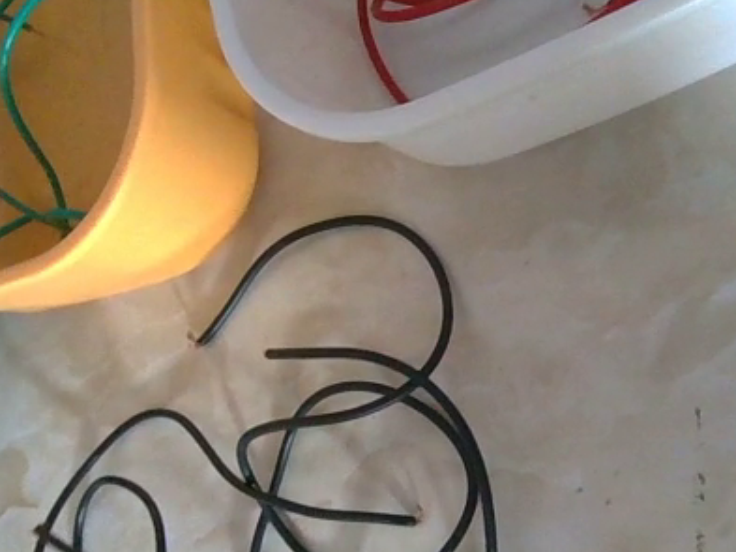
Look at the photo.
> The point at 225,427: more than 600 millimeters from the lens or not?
No
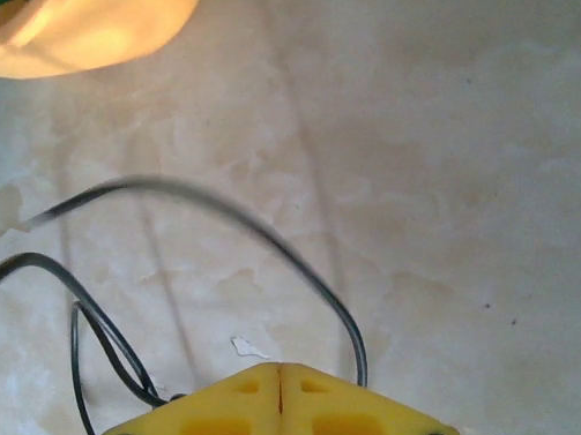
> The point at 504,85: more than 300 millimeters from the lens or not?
No
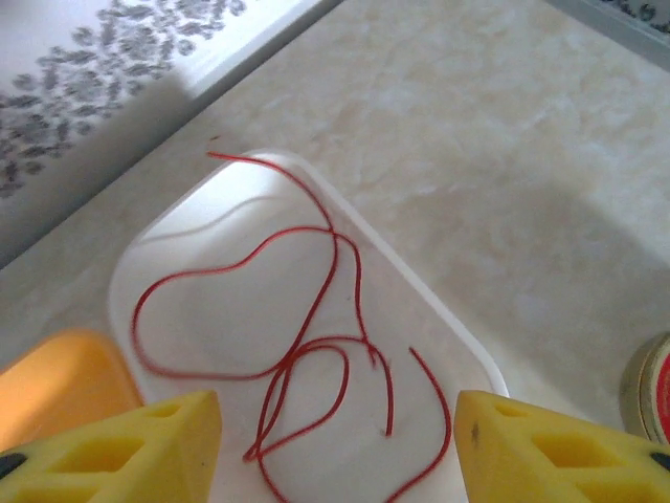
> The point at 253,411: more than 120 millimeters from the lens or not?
Yes
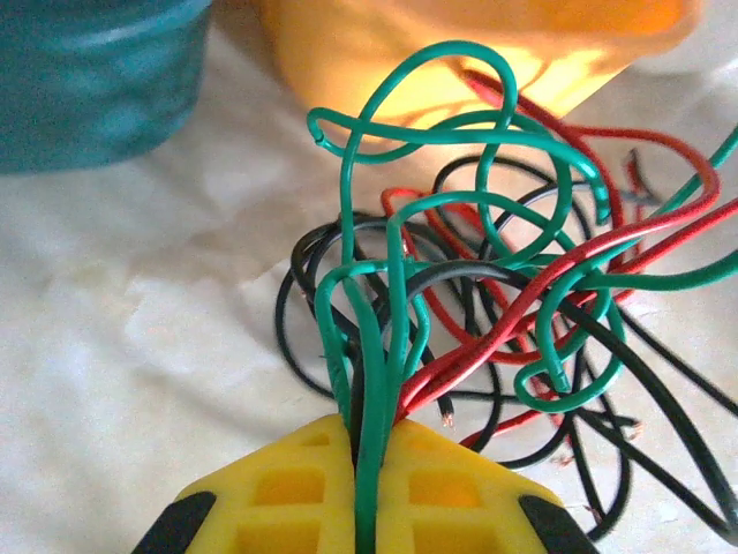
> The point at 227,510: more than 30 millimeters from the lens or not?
Yes
